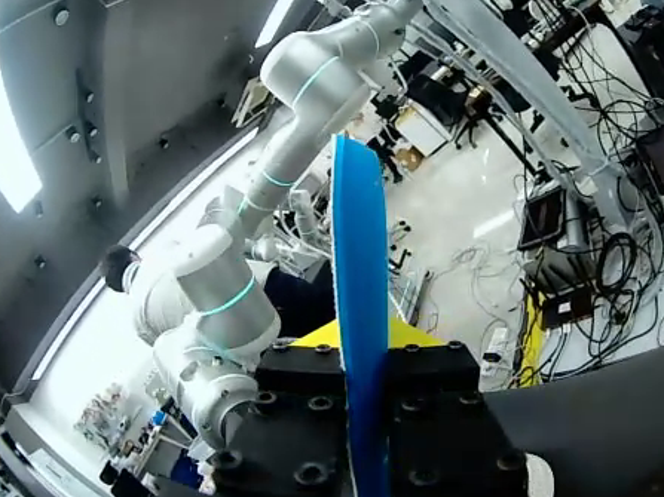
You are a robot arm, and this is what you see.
Point (314, 138) and point (511, 398): which one is nearer to the camera?
point (511, 398)
Report the depth value at point (129, 166).
about 3.74 m
Not the pixel distance, the real one: how far is point (480, 359) from point (129, 166)?
about 4.64 m
